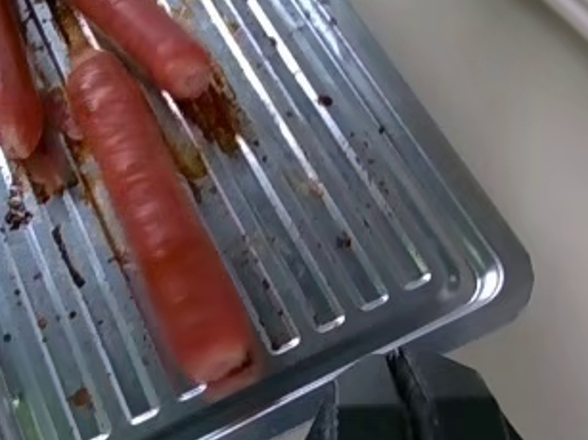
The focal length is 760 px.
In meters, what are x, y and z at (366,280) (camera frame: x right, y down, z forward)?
(0.020, 0.016, 0.202)

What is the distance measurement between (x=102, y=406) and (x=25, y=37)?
0.424ft

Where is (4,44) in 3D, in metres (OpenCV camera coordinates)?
(-0.084, -0.050, 0.234)

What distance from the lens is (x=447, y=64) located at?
0.861ft

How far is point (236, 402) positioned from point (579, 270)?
0.101 meters

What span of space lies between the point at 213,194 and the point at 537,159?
0.099 metres

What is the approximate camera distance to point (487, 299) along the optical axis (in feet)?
0.631

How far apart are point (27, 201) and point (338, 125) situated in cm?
9.2

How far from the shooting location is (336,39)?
25.1 cm

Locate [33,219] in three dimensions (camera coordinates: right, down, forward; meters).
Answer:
(-0.073, 0.000, 0.221)

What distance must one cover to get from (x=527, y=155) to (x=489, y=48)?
0.049 m

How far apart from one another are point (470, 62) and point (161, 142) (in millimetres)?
110

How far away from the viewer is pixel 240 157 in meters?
0.230

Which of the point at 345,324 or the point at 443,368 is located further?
the point at 345,324

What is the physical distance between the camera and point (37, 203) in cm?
22.3

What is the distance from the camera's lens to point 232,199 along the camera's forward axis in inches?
8.76

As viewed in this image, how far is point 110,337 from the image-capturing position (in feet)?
0.649

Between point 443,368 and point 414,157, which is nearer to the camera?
point 443,368

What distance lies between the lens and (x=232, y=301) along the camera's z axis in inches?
7.46

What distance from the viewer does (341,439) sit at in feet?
0.232
